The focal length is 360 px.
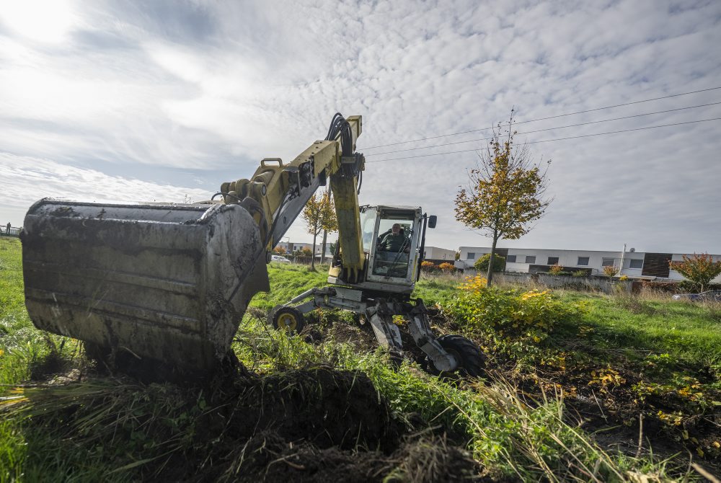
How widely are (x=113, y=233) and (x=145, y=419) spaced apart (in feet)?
4.32

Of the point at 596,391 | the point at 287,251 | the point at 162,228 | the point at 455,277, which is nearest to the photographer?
the point at 162,228

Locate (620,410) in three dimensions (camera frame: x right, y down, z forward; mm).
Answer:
(3623, 2357, 4992)

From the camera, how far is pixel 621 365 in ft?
20.1

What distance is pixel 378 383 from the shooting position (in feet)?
9.96

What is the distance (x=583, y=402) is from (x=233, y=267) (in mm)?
5446

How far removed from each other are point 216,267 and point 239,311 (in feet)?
1.36

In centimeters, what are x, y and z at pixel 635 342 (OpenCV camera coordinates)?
(540, 199, 703)

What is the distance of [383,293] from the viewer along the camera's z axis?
277 inches

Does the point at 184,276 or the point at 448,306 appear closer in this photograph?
the point at 184,276

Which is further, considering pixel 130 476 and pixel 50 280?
pixel 50 280

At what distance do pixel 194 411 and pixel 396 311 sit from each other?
4.40 metres

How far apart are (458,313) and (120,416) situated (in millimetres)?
7502

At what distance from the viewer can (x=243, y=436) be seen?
7.55ft

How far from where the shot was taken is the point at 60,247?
2.74 meters

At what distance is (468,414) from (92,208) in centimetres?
341

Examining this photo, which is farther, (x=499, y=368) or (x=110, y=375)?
(x=499, y=368)

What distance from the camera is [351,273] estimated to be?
7.05 metres

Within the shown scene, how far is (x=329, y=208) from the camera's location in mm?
24312

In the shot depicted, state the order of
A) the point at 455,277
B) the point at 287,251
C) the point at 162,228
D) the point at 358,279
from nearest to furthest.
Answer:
the point at 162,228 < the point at 358,279 < the point at 455,277 < the point at 287,251

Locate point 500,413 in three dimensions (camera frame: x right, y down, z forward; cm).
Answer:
(112, 138, 287)

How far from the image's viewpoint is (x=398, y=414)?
267 centimetres

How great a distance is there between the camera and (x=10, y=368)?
2980mm
